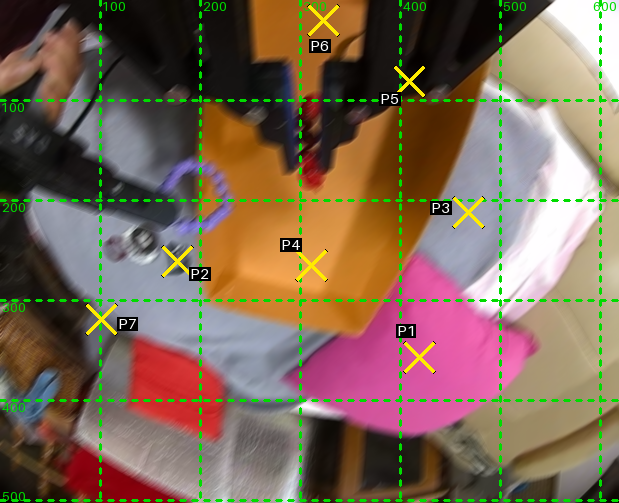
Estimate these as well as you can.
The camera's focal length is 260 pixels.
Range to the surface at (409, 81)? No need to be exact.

The surface at (409, 81) appears at a camera distance of 63mm.

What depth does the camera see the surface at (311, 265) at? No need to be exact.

The distance from the camera to the surface at (311, 265) is 318mm.

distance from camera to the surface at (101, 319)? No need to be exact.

The distance between the lens and the surface at (101, 319) is 964mm.

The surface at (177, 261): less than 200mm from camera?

no

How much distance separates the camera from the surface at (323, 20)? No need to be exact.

The camera is separated from the surface at (323, 20) by 148mm.

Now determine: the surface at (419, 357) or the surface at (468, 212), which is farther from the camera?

Measured from the camera, the farther of the surface at (419, 357) and the surface at (468, 212) is the surface at (419, 357).

